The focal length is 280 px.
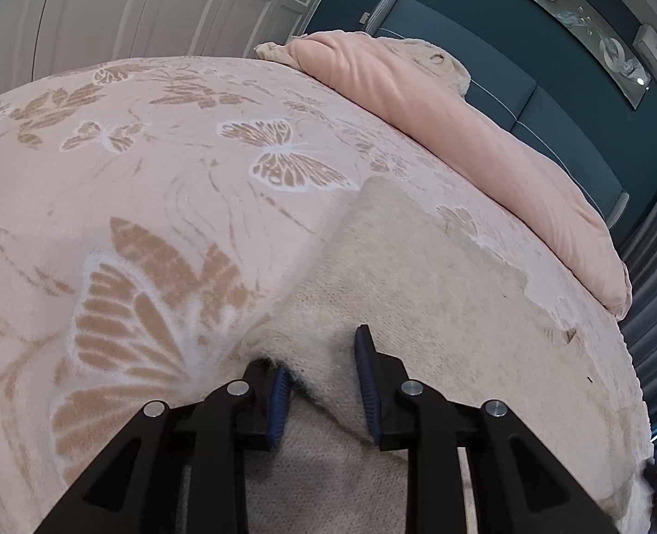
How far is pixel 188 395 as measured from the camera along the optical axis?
0.085 meters

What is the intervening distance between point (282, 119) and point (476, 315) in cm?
28.3

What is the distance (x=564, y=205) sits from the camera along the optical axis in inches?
27.69

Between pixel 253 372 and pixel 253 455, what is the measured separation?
0.031 meters

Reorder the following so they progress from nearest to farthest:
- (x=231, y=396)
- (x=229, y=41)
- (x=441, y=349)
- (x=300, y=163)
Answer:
1. (x=231, y=396)
2. (x=441, y=349)
3. (x=300, y=163)
4. (x=229, y=41)

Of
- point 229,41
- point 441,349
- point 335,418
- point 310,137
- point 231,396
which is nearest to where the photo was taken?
point 231,396

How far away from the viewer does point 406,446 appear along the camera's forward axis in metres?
0.067

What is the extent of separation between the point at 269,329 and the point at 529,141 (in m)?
1.698

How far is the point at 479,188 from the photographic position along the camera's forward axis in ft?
2.030

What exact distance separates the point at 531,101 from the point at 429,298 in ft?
5.493

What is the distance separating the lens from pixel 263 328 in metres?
0.110

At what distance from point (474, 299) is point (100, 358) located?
24.2 centimetres

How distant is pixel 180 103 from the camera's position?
21.8 cm

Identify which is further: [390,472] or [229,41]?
[229,41]

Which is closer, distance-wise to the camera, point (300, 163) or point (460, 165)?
point (300, 163)

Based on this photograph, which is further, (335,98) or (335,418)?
(335,98)

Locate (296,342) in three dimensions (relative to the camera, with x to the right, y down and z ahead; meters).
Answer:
(-0.012, 0.030, 0.109)

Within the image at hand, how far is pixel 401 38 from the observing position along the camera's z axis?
3.603 ft

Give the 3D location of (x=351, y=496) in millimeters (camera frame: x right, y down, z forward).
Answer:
(9, 85, 80)

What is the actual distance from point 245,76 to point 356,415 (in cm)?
47.3

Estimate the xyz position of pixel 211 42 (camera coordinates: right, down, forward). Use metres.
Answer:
(-0.521, -1.002, 0.897)

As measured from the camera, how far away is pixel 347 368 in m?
0.111

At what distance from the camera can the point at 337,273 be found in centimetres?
15.5
